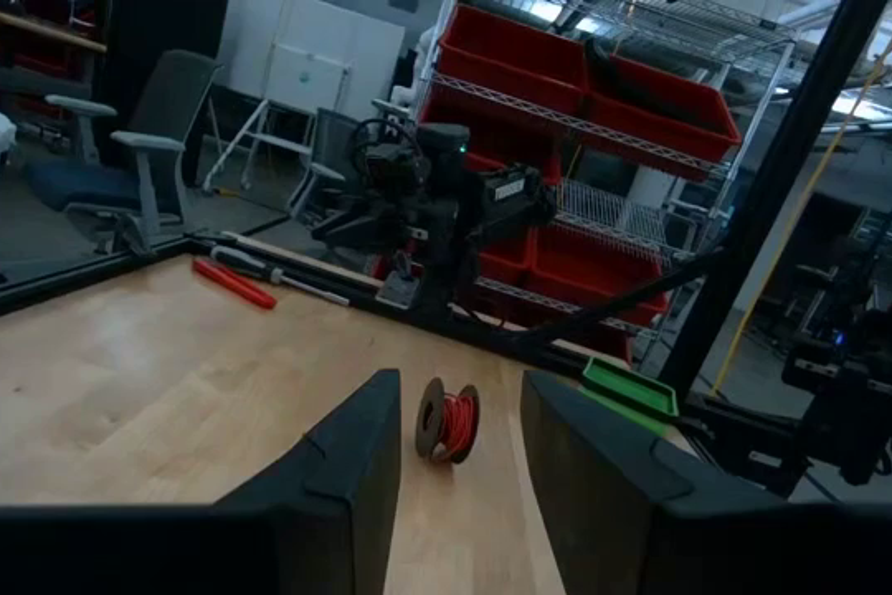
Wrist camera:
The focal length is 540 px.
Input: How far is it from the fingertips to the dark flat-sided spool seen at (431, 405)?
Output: 14.2 in.
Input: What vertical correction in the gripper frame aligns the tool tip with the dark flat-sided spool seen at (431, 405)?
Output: 7.3 in down.
